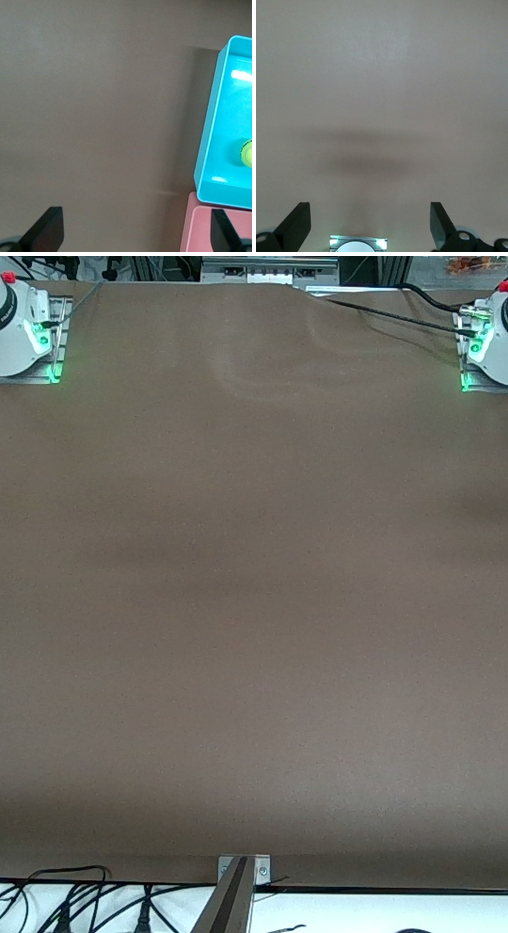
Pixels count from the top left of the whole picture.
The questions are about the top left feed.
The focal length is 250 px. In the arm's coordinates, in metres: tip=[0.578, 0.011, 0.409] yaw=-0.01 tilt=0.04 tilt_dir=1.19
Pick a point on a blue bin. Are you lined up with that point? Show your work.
Blue bin: pixel (209, 129)
Spot straight below the gripper: (146, 134)
Gap right in the image ≈ 0.123 m
Gap up in the image ≈ 0.019 m
Image right, in the arm's axes = (cos(yaw), sin(yaw)) = (cos(-0.01), sin(-0.01)) = (1.000, -0.010)
Image up, in the arm's axes = (-sin(yaw), cos(yaw)) = (0.010, 1.000)
Move = gap right × image right + gap up × image up = 0.123 × (1.000, -0.010) + 0.019 × (0.010, 1.000) = (0.123, 0.018) m
New position = tip + move = (0.578, 0.011) + (0.123, 0.018) = (0.701, 0.029) m
Length of the move = √(0.123² + 0.018²) = 0.124 m
Lined up (within 0.02 m)? 0.124 ≥ 0.02, so no
